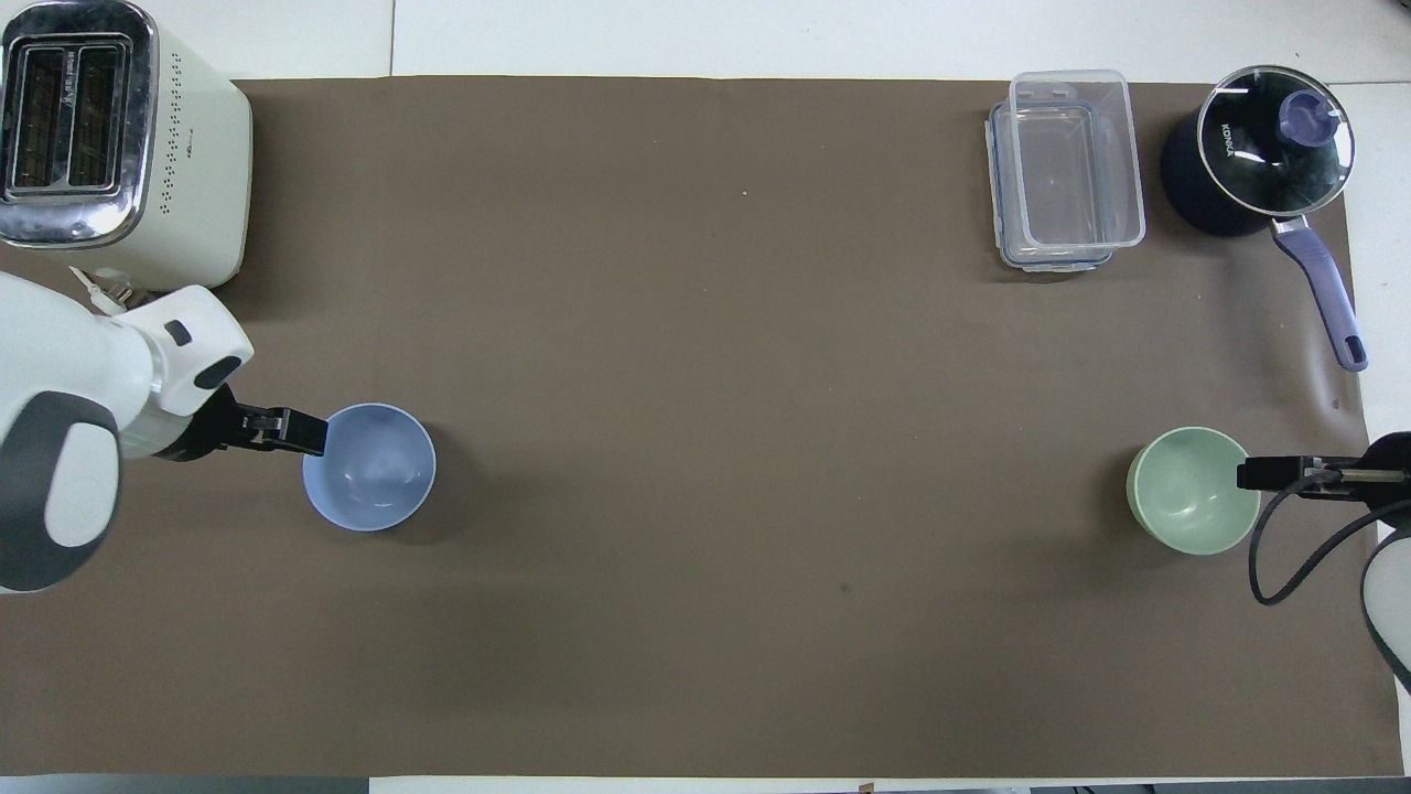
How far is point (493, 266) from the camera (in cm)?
88.1
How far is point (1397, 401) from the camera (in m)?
0.854
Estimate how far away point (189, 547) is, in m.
0.839
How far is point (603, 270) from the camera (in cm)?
87.8
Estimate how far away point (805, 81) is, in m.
0.901
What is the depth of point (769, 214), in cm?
88.2
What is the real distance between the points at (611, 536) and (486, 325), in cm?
28.1
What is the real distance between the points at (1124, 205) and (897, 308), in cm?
29.3
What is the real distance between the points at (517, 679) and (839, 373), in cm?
49.0
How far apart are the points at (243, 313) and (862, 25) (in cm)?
80.8
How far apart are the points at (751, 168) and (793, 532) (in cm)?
42.4
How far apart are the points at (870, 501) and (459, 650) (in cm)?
48.2
